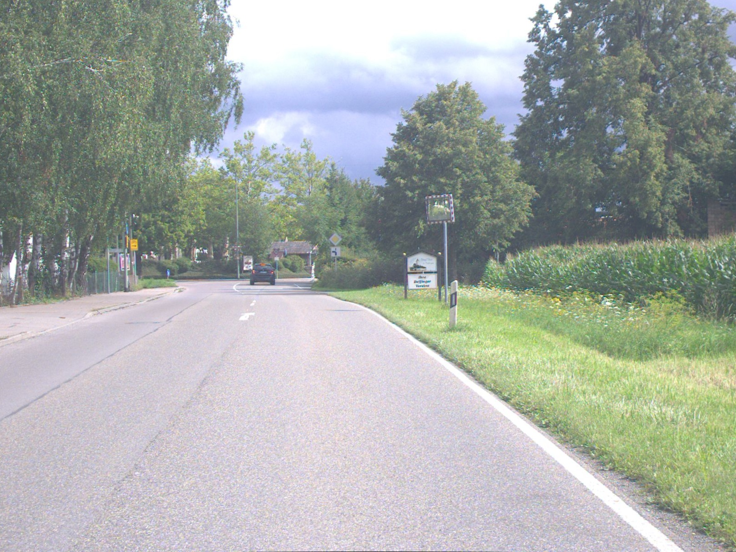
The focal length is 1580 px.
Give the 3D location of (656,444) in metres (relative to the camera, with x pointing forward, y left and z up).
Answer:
(11.40, -2.09, -1.21)

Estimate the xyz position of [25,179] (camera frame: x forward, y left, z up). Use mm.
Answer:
(39784, 8651, 2424)

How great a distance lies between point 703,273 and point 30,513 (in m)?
28.7

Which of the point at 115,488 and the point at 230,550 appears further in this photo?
the point at 115,488

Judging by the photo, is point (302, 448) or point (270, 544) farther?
point (302, 448)

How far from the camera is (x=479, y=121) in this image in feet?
257

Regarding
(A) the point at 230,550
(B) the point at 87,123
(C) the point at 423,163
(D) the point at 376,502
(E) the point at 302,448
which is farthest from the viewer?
(C) the point at 423,163

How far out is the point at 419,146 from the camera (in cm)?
7719

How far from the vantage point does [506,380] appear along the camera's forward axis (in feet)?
58.1

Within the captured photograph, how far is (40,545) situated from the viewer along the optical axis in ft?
26.7

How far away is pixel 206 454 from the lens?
11740 mm

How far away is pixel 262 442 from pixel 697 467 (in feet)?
11.8

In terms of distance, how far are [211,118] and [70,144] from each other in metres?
18.2

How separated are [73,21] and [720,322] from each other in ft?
70.9

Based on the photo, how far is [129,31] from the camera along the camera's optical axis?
135 feet

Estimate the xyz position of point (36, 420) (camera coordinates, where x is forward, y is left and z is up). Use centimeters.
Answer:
(1405, 295, -128)

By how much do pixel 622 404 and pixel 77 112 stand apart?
88.3ft

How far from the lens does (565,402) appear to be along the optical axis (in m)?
14.6

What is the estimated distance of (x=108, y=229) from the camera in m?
60.5

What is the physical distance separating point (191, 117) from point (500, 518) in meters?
44.1

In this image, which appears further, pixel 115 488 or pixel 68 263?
pixel 68 263

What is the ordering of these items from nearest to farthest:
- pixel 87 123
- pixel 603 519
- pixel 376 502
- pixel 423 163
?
pixel 603 519, pixel 376 502, pixel 87 123, pixel 423 163

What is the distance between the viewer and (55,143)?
40.3 metres
